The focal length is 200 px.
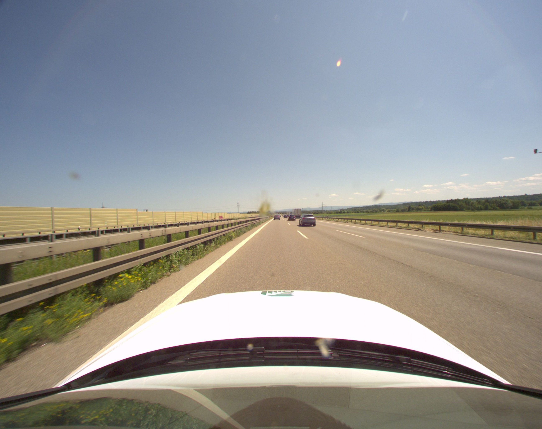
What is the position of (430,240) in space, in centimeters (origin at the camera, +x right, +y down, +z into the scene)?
(862, 148, 1126)

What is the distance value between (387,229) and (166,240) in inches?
732

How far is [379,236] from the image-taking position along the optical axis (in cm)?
1335

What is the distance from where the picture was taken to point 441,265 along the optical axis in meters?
5.84

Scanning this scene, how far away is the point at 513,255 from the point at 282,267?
8275 millimetres

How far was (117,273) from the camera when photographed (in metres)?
4.03

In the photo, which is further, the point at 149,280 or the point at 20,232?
the point at 20,232

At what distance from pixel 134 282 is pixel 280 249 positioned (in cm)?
584

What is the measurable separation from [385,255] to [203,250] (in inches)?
265

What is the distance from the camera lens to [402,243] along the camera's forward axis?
10305 millimetres

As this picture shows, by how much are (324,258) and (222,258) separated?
3.56 m

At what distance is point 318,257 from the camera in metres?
7.14

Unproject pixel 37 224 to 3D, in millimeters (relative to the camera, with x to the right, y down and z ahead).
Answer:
(-27469, 1214, 23486)

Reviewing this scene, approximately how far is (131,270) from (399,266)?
6838 mm

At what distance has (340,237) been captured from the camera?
13.3 metres

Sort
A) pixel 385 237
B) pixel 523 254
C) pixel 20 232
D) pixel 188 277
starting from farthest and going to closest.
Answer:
pixel 20 232, pixel 385 237, pixel 523 254, pixel 188 277

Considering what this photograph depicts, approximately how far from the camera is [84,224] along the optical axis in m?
29.2

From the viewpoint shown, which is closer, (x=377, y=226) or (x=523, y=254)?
(x=523, y=254)

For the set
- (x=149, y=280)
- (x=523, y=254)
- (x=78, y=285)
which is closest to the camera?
(x=78, y=285)

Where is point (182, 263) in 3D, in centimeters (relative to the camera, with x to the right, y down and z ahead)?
(-281, 151, 616)

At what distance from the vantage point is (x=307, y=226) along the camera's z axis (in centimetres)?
2482

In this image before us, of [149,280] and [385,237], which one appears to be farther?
[385,237]

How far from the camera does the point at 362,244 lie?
9.81 metres
